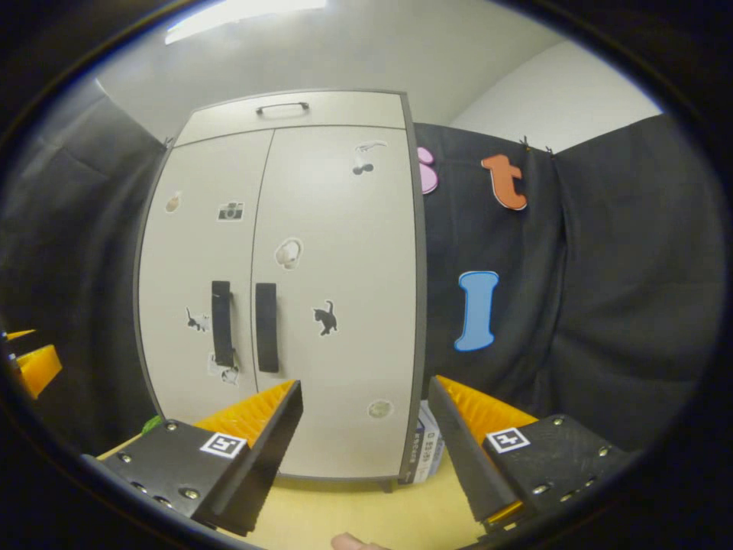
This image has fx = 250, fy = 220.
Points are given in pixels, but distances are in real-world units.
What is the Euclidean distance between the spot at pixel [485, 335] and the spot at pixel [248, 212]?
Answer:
85.0 cm
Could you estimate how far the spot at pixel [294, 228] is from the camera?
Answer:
35.7 cm
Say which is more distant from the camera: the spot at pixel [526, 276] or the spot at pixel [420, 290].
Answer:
the spot at pixel [526, 276]
